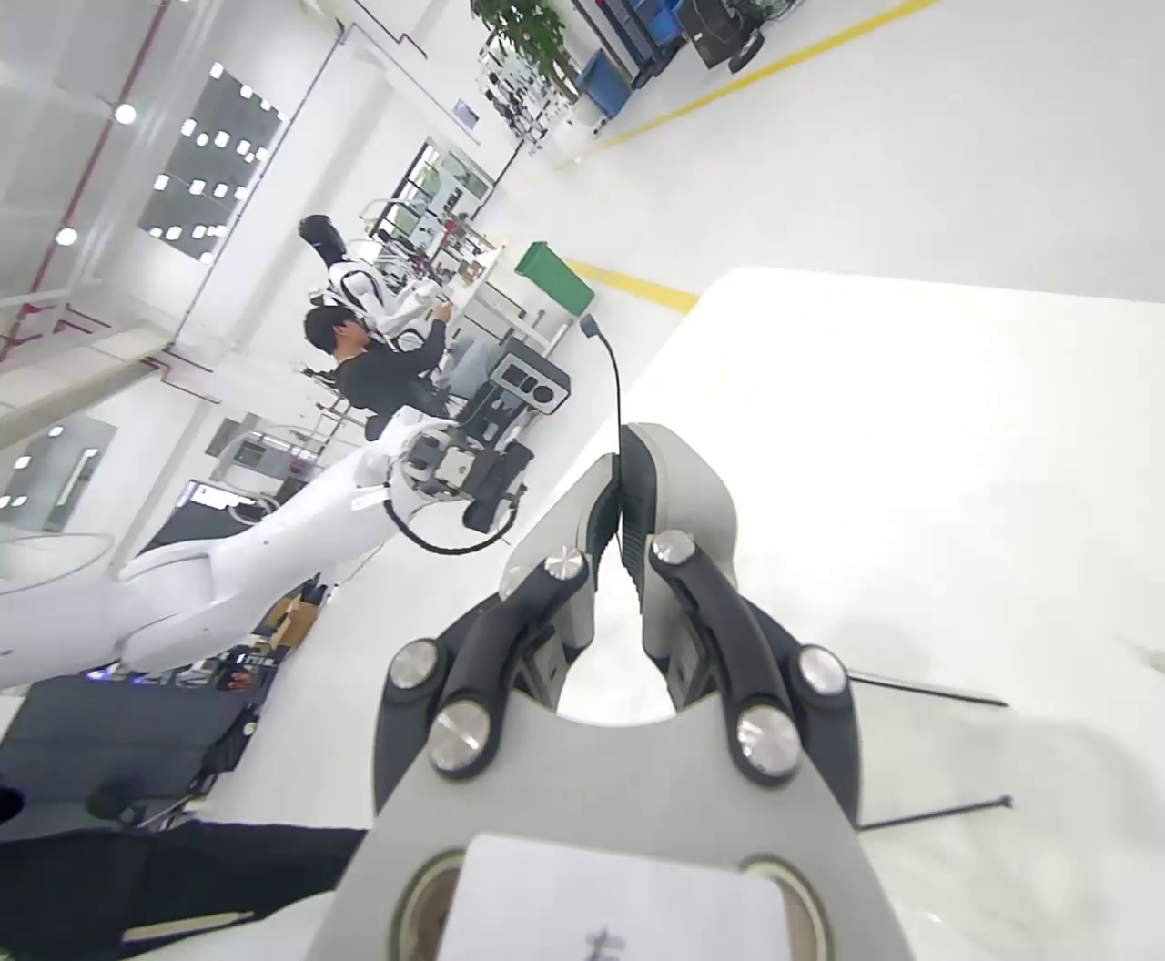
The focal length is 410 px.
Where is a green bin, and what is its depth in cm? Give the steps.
Pixel: (540, 265)
Edges: (525, 253), (590, 302)
Apparent span = √((590 - 525)² + (302 - 253)²) = 81 px
Physical span ≈ 48.7 cm
Distance = focal length × physical span / apparent span = 410 × 48.7 / 81 = 246.5 cm
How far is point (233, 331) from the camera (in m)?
5.100
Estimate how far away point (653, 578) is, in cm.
8.4
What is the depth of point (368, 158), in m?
5.195
